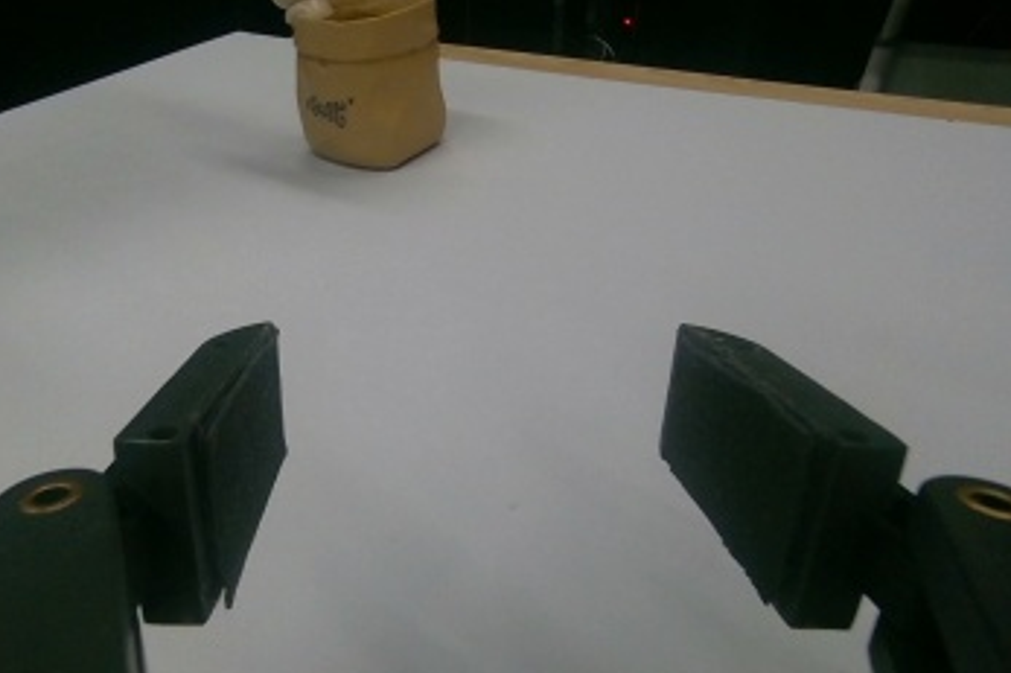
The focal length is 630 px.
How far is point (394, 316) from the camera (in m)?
0.242
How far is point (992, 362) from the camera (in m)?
0.186
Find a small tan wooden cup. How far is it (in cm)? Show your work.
Pixel: (371, 97)
Opposite edges: (299, 91), (439, 78)
Span in the image = sqrt((439 - 299)**2 + (91 - 78)**2) = 141 px
Actual span ~ 7.5 cm
Depth = focal length * actual span / span in the image = 630 * 7.5 / 141 = 33.5 cm
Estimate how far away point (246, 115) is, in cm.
44.1
